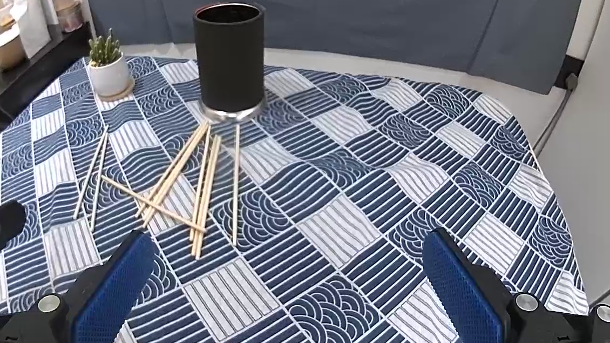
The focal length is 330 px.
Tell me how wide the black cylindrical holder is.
10.0 cm
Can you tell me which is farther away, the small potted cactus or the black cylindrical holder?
The small potted cactus
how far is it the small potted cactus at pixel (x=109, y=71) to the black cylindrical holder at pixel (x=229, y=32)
25.5 cm
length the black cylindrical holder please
18.8 cm
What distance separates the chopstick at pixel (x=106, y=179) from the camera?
41.6 cm
